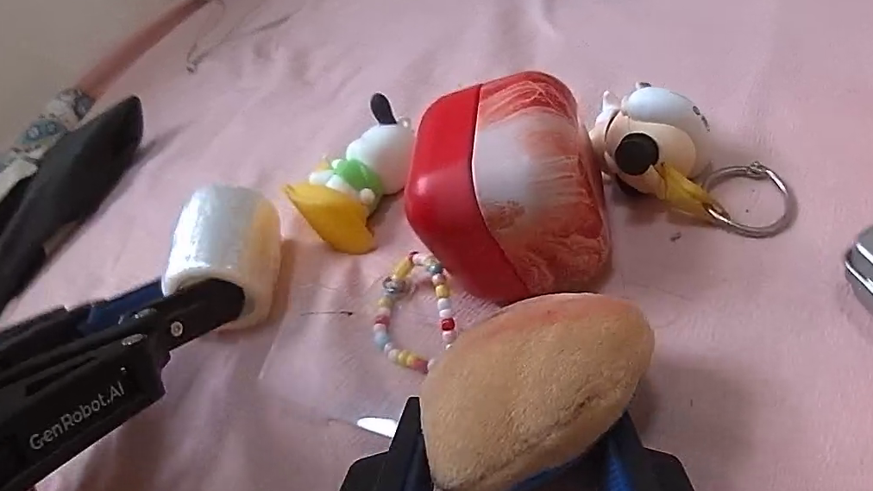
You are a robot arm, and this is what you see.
closer to viewer the tan plush toy near (535, 383) vs the pink duvet near (837, 5) - The tan plush toy
the tan plush toy near (535, 383) real width - 1.3 inches
the tan plush toy near (535, 383) ↔ the pink duvet near (837, 5) distance - 10.1 inches
the tan plush toy near (535, 383) length estimate - 2.0 inches
